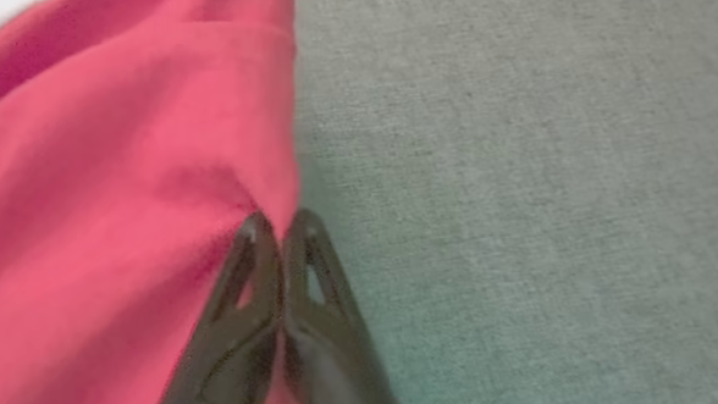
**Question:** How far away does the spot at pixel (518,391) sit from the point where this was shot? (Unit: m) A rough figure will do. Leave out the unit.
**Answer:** 0.18

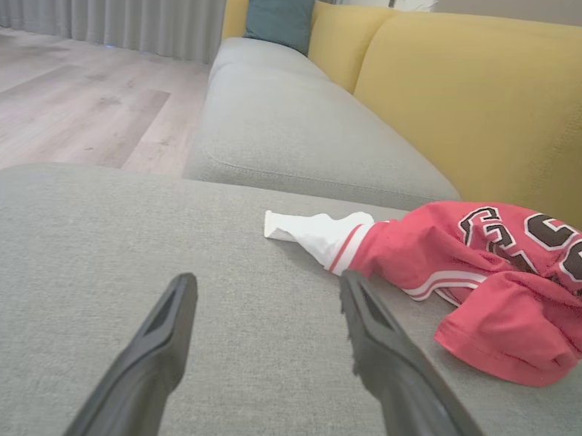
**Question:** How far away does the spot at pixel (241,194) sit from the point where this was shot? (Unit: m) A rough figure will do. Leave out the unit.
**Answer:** 0.45

